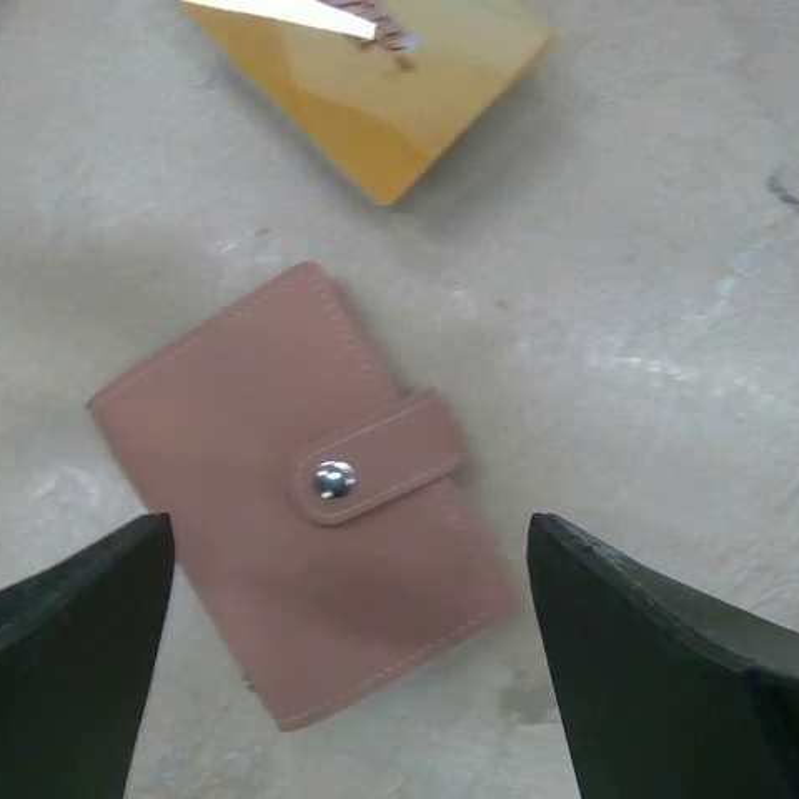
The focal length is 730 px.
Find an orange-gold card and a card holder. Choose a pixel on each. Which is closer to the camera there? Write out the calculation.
Orange-gold card: at (385, 95), depth ≈ 16.5 cm
Card holder: at (272, 440), depth ≈ 19.0 cm
Depths: 16.5 < 19.0
Answer: orange-gold card
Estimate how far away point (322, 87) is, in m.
0.17
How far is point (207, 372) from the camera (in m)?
0.19
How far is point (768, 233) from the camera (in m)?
0.18
